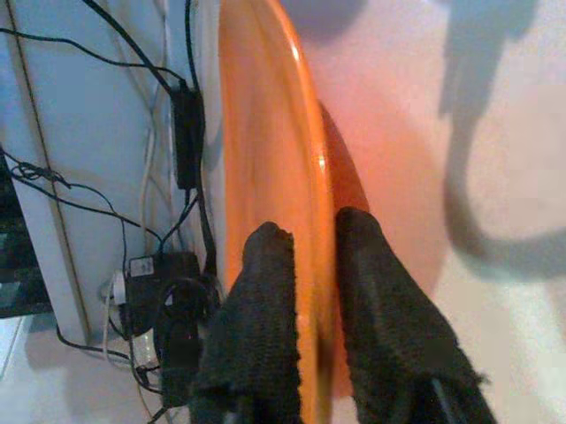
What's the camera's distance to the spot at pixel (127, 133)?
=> Maybe 47.3 cm.
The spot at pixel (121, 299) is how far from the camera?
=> Maybe 52.9 cm.
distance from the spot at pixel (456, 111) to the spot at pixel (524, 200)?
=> About 2.9 cm, straight-line.
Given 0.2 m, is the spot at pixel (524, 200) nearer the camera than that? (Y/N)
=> Y
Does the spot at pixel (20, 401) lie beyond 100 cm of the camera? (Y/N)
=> N
